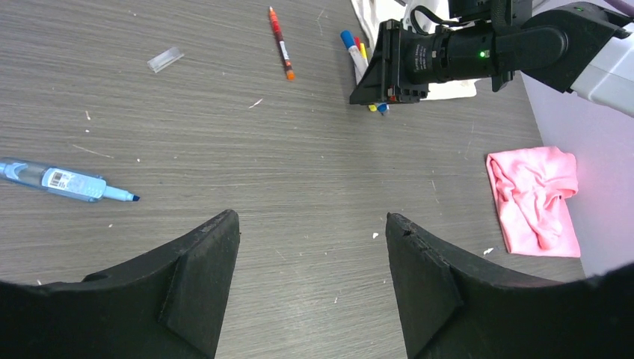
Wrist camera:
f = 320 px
Moving forward 2 in along where it's aimed, does the hand stay short of the light blue pen near (75,185)?
yes
Is the light blue pen near (75,185) positioned to the left or right of the gripper in this frame?
left
